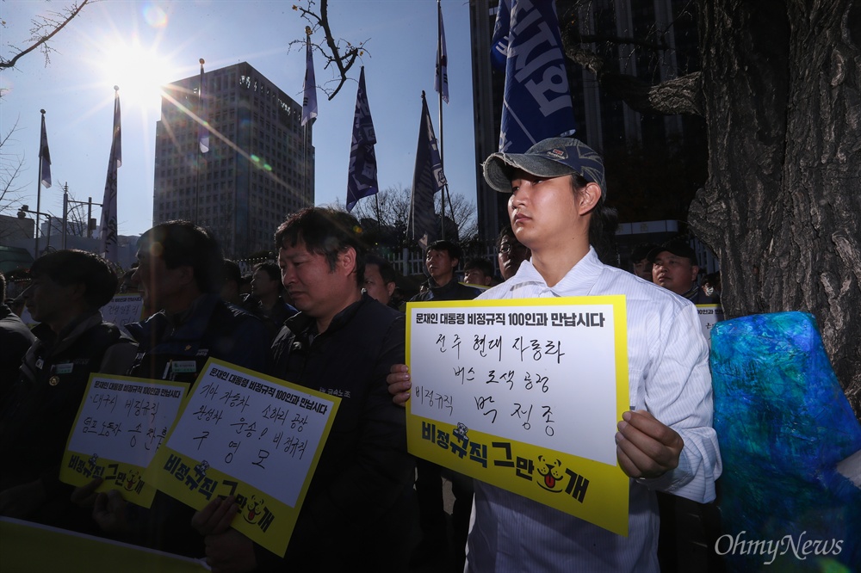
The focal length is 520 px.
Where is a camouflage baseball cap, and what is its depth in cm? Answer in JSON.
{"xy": [547, 163], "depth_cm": 105.2}
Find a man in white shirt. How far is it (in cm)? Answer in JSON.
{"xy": [653, 368], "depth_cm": 91.5}
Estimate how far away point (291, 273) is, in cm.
133.9
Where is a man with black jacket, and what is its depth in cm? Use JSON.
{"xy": [360, 424], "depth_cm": 117.7}
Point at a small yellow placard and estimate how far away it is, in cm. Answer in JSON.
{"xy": [525, 397], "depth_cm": 91.2}
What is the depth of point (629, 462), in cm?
79.0
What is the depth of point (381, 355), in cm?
122.4
